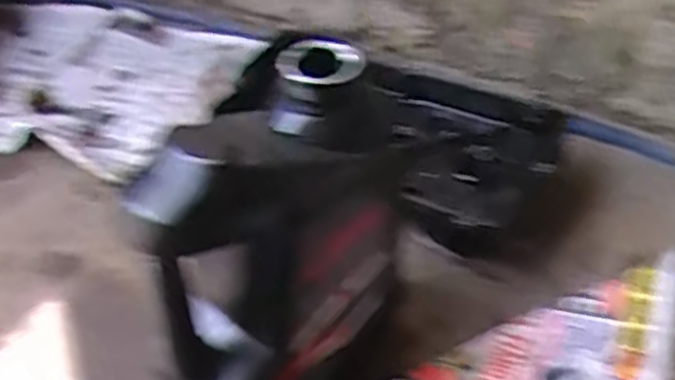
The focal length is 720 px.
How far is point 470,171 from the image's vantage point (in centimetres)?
71.6

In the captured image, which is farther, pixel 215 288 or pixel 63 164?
pixel 63 164

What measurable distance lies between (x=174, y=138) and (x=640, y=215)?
1.720 feet

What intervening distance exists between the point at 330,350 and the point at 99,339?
23.1cm

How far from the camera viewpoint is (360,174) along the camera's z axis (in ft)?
1.603

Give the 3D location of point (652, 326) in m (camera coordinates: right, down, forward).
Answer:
(0.263, 0.114, 0.602)

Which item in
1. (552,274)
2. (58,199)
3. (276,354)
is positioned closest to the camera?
(276,354)

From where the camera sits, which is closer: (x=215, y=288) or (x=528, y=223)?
(x=215, y=288)

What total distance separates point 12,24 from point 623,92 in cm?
76.0

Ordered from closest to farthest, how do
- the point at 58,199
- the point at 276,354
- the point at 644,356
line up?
the point at 276,354 → the point at 644,356 → the point at 58,199

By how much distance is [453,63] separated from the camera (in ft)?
2.812

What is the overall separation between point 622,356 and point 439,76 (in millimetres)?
388

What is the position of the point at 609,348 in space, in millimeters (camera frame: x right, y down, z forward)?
(220, 128, 584)

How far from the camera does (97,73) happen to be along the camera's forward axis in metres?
0.945

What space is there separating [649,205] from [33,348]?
617 mm

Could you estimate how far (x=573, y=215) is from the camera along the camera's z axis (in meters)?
0.750

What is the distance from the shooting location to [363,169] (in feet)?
1.605

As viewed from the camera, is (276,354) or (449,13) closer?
(276,354)

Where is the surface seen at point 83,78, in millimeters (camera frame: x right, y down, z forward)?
(-330, -144, 937)

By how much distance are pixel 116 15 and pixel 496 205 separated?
1.740 ft

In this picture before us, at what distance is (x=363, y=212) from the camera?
0.513 metres

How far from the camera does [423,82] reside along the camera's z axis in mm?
872

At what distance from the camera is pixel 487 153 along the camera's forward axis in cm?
72.0
